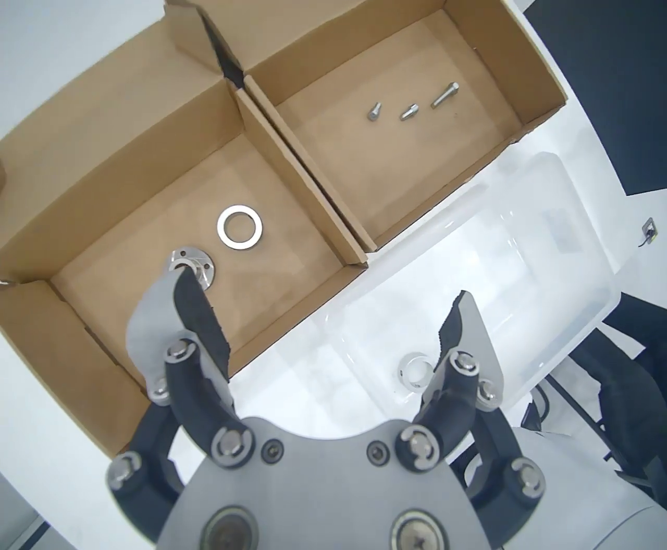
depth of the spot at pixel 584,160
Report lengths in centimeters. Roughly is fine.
36 cm

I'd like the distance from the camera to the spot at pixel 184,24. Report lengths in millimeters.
242 mm

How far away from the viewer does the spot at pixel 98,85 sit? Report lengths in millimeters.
315 mm

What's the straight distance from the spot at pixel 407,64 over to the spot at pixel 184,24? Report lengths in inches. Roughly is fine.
11 in

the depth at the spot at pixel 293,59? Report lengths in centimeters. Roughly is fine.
25 cm

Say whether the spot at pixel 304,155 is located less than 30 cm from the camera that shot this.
yes

